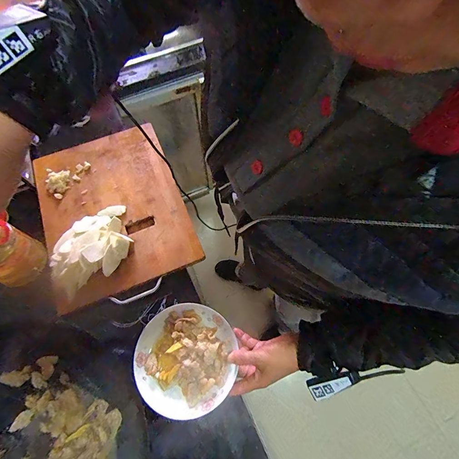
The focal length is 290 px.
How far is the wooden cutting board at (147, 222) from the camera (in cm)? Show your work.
Edge pixels: (45, 244), (180, 192)
True span ≈ 32.0 cm
Span in pixels = √((180 − 45)² + (244 − 192)²) = 145 px
Distance from the camera = focal length × true span / span in pixels = 290 × 32.0 / 145 = 64.0 cm
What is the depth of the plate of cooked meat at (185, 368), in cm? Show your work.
Edge pixels: (185, 302), (185, 420)
True span ≈ 20.1 cm
Span in pixels = 420 − 302 = 118 px
Distance from the camera = focal length × true span / span in pixels = 290 × 20.1 / 118 = 49.4 cm
